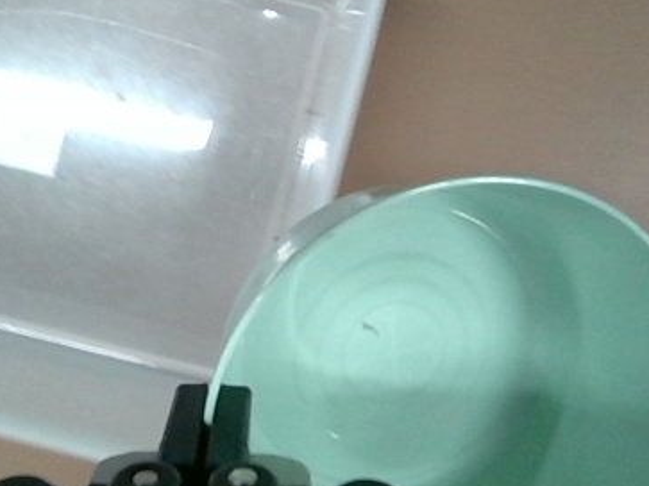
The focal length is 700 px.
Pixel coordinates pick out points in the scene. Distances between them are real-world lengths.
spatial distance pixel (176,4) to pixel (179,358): 19 centimeters
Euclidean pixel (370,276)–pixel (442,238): 2 centimeters
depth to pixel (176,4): 36 centimeters
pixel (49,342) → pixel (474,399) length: 25 centimeters
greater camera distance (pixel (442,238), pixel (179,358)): Pixel (179,358)
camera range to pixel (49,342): 38 centimeters
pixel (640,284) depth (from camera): 18 centimeters
